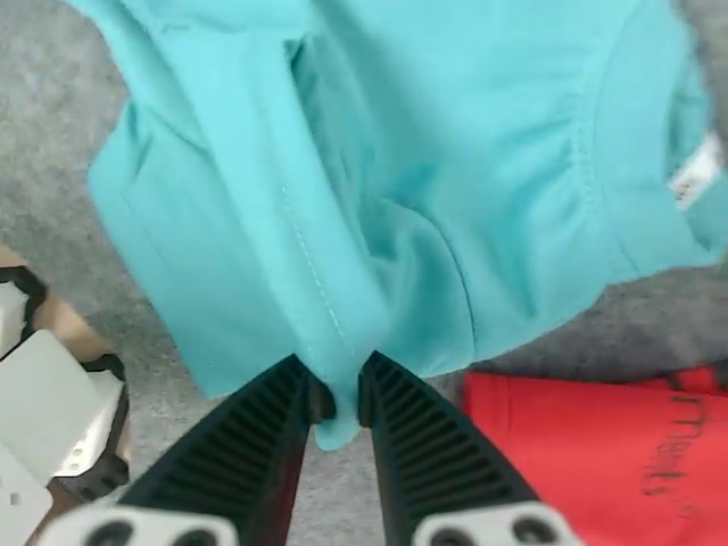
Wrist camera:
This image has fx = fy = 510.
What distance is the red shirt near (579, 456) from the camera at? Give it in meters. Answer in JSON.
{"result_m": 0.221}
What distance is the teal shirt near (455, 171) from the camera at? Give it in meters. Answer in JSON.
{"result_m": 0.169}
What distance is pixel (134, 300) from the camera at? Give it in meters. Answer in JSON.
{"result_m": 0.221}
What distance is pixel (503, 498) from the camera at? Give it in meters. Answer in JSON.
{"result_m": 0.082}
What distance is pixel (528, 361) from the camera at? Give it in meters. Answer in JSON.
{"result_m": 0.227}
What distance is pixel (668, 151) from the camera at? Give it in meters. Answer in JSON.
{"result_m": 0.162}
